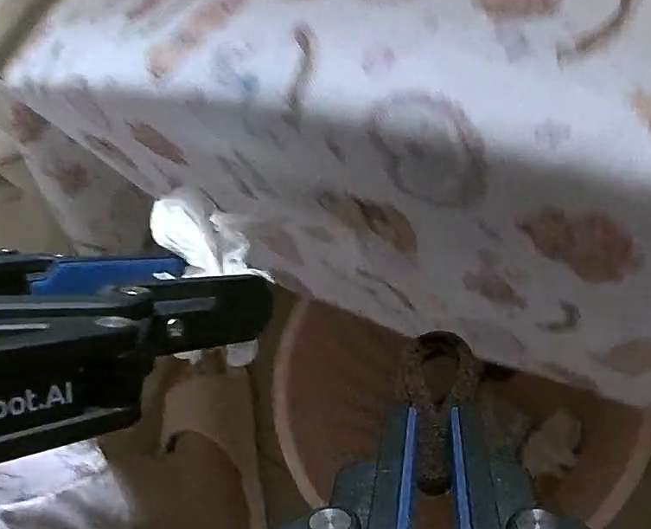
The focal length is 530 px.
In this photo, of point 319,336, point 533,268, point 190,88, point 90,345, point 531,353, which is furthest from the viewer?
point 319,336

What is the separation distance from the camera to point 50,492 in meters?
0.278

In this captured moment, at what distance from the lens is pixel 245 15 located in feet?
0.566

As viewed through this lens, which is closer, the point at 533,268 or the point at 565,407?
the point at 533,268

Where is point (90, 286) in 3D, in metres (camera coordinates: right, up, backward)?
(-0.074, -0.006, -0.154)

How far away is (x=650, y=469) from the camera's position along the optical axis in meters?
0.392

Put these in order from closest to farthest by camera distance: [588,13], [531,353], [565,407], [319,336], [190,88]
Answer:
[588,13], [190,88], [531,353], [319,336], [565,407]

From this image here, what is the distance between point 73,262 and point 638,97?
16.1cm

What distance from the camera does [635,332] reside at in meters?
0.144

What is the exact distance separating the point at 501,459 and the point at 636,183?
0.063 m

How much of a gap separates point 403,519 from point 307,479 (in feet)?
0.822

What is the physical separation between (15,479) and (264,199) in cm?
22.5

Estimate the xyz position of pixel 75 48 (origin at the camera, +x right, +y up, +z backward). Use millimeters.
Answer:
(-128, 104, -228)

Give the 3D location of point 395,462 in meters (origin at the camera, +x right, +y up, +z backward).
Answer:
(0.012, -0.037, -0.093)

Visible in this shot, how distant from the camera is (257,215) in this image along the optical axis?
0.233 meters

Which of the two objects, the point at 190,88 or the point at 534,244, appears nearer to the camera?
the point at 534,244

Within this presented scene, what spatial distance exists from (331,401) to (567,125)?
310mm

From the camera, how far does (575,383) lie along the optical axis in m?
0.227

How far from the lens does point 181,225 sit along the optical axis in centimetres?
18.4

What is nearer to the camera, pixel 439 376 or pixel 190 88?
pixel 439 376

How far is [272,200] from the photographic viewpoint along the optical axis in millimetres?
206

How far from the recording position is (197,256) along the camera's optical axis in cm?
18.0

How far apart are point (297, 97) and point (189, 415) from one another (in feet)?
1.538
